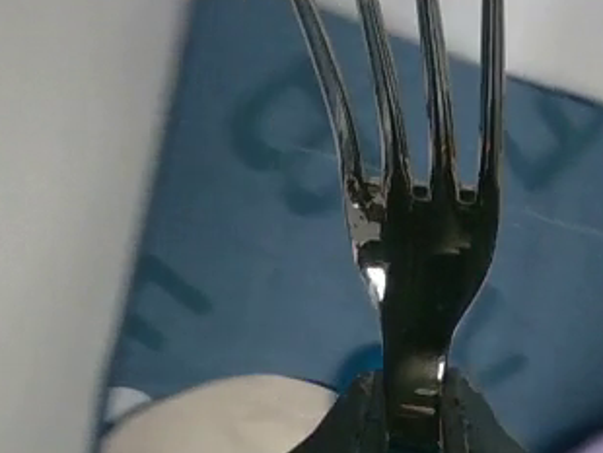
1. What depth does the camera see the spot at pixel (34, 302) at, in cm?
31.5 centimeters
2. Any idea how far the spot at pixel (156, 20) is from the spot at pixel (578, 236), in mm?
192 millimeters
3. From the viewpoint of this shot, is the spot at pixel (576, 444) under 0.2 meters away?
Nope
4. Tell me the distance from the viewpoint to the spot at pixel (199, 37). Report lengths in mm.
296 millimeters
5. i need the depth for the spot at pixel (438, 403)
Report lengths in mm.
128 millimeters
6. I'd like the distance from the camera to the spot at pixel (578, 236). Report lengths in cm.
32.2 centimeters
